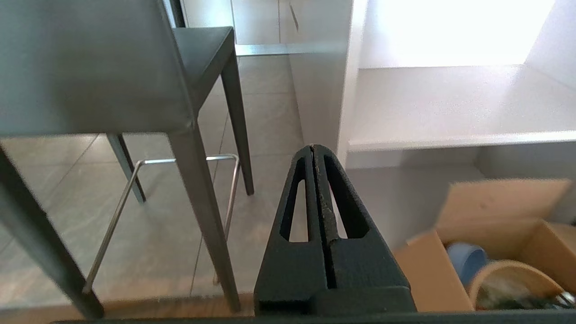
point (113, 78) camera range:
34.8 cm
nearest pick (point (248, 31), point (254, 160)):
Point (254, 160)
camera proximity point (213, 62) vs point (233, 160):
Point (213, 62)
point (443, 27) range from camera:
69.2 cm
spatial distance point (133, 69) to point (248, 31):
189.0 cm
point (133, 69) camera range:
34.2 cm
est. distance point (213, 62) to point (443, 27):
55.3 cm
